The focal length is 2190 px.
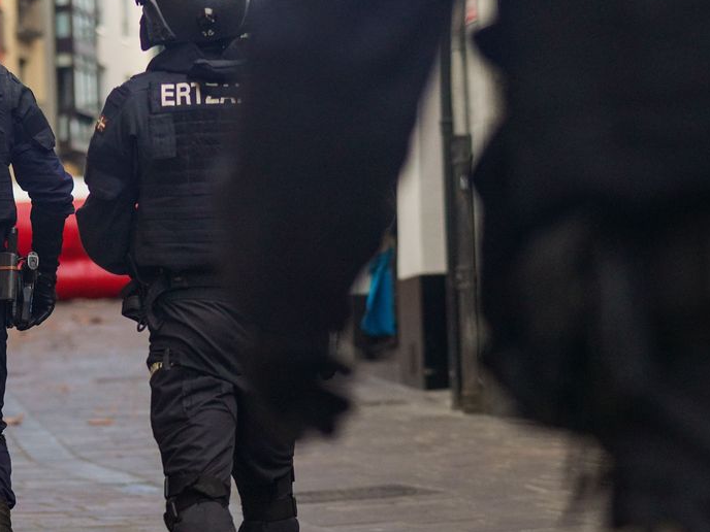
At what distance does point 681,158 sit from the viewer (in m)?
1.83

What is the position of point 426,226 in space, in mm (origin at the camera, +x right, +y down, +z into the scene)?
(540, -299, 16477)

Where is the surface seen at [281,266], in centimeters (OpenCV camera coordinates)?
(-7, 0, 219)

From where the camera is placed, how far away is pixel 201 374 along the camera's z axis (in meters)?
4.61

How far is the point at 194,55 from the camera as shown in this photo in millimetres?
4906

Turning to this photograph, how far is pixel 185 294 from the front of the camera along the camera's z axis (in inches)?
186

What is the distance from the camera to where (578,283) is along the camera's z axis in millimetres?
1877

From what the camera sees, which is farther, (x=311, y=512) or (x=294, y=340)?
(x=311, y=512)

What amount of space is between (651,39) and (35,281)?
14.6ft

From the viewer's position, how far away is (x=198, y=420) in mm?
4543

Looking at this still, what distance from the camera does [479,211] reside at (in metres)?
2.08

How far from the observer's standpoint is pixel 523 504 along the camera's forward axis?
9056mm

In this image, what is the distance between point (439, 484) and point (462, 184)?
4195 millimetres

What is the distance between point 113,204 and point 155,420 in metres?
0.49

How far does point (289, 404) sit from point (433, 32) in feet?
1.51

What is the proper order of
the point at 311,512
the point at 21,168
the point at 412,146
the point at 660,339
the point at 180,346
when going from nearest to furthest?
1. the point at 660,339
2. the point at 412,146
3. the point at 180,346
4. the point at 21,168
5. the point at 311,512

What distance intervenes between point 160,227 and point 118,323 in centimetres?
2408

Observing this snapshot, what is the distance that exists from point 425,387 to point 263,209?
14.0 metres

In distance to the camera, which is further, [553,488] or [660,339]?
[553,488]

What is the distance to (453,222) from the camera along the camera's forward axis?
46.9 ft

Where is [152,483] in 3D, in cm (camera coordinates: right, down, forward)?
(-96, 103, 1033)

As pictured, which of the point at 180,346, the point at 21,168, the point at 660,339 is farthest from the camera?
the point at 21,168

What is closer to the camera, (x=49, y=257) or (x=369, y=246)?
(x=369, y=246)
